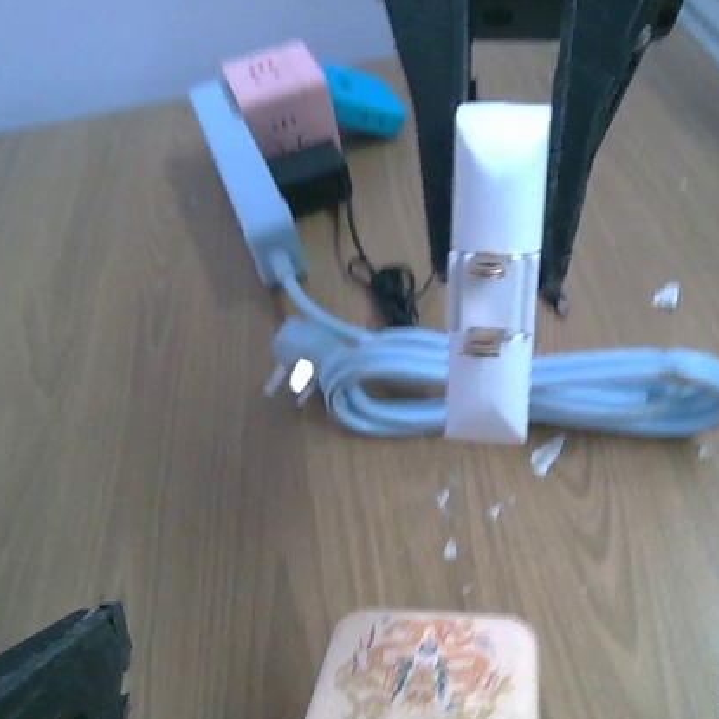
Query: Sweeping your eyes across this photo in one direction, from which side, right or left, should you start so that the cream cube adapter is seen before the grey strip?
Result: right
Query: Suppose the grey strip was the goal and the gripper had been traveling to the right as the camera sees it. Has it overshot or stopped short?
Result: overshot
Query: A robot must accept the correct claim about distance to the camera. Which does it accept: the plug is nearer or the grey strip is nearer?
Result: the plug is nearer
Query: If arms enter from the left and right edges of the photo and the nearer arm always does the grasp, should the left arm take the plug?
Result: no
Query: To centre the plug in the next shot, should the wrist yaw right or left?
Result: right
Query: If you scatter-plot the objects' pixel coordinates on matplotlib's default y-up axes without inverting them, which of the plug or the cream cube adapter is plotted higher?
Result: the cream cube adapter
